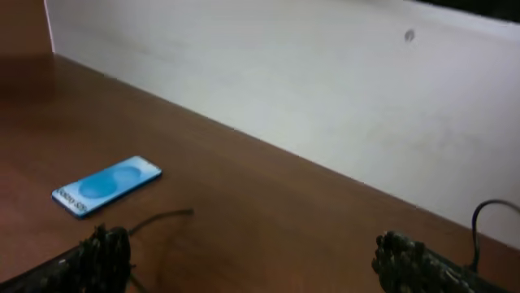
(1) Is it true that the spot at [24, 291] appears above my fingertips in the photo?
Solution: No.
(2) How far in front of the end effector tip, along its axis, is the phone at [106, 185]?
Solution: 0.293 meters in the pointing direction.
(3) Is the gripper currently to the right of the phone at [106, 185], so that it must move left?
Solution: yes
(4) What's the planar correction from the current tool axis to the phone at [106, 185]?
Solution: It's 0.253 meters to the left and 0.169 meters down.
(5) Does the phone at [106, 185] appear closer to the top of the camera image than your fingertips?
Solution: Yes.
